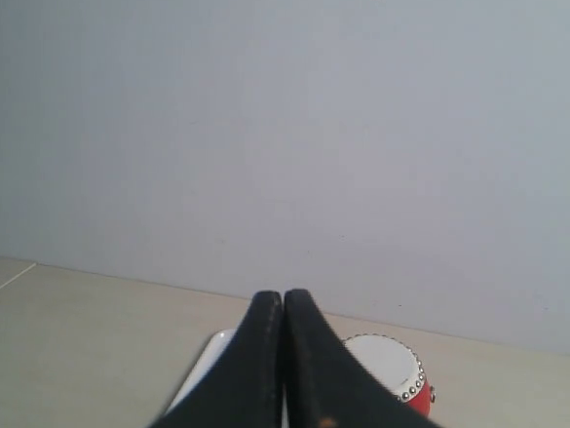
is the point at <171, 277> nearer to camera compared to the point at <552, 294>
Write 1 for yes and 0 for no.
0
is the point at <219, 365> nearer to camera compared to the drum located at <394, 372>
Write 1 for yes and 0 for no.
1
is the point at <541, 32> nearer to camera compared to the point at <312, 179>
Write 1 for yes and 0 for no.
1
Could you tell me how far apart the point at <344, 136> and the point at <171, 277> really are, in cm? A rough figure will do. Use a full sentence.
The point at <344, 136> and the point at <171, 277> are 47 cm apart.
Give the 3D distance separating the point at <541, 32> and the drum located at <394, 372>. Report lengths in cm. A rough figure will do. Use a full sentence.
Taking depth into account, the point at <541, 32> and the drum located at <394, 372> are 44 cm apart.
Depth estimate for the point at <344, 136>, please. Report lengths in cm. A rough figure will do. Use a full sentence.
The point at <344, 136> has a depth from the camera of 70 cm.
